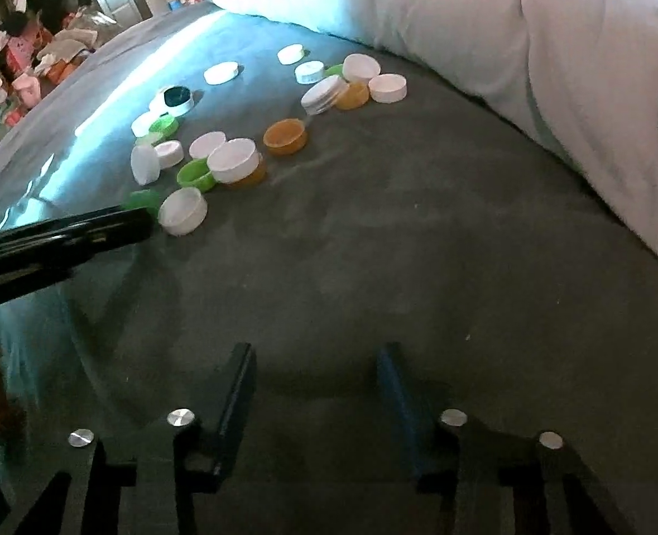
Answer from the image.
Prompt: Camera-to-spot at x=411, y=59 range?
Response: 10.4 in.

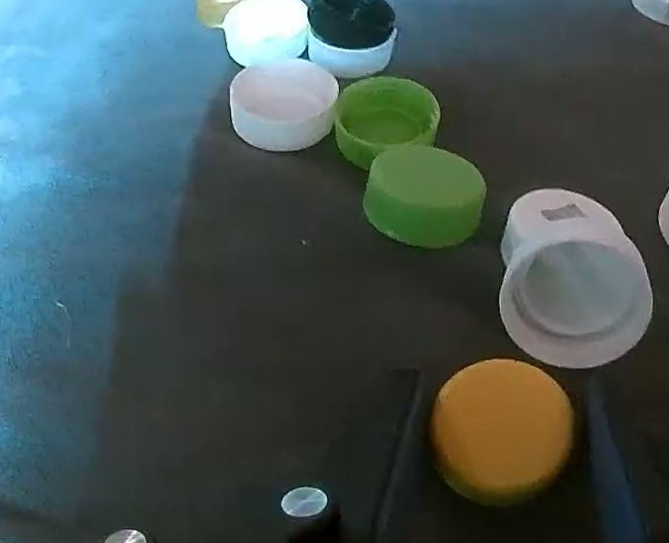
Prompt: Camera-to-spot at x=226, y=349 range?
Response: 5.2 in.

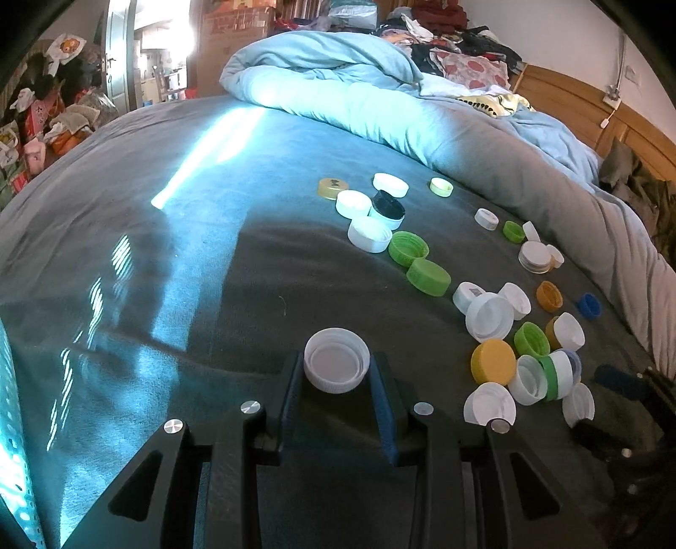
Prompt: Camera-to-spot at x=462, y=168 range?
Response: 12.4 in.

